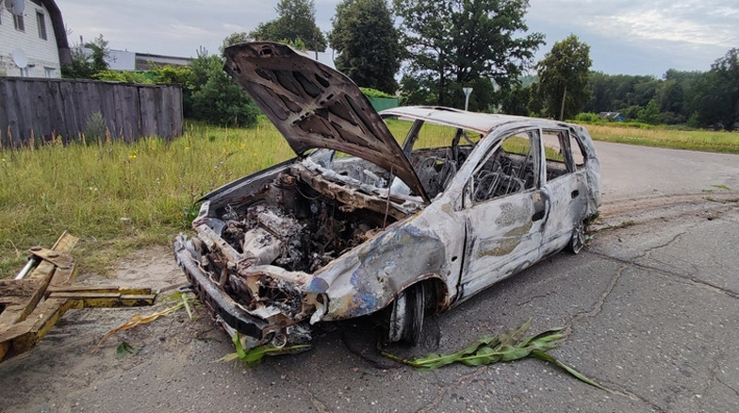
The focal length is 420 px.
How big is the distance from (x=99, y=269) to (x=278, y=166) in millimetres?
1962

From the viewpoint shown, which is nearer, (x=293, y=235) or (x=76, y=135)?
(x=293, y=235)

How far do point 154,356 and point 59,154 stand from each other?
5.22 meters

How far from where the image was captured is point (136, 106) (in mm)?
9679

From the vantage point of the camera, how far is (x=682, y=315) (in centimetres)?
373

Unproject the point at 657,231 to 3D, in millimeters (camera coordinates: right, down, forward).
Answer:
(4250, 369, 6117)

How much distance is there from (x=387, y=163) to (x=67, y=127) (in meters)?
8.83

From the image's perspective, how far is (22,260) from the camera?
3.94 m

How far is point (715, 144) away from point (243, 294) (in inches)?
1070

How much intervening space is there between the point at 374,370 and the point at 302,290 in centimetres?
87

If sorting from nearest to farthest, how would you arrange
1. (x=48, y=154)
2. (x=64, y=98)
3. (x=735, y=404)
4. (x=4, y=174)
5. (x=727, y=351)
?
1. (x=735, y=404)
2. (x=727, y=351)
3. (x=4, y=174)
4. (x=48, y=154)
5. (x=64, y=98)

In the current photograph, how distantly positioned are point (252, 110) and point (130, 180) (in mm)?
7994

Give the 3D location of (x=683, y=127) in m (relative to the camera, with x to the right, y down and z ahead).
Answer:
(39.05, -9.77, 51.55)

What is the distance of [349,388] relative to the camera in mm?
2634

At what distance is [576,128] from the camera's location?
4.93m

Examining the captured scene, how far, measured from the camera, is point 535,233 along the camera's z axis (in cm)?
386

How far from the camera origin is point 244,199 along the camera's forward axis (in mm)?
3980

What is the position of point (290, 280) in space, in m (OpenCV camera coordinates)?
(-0.46, 0.43, 2.44)

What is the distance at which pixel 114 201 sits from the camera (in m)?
5.36

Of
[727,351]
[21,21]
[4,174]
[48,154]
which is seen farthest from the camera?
[21,21]

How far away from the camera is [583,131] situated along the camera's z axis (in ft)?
16.7

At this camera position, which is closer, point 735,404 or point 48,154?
point 735,404
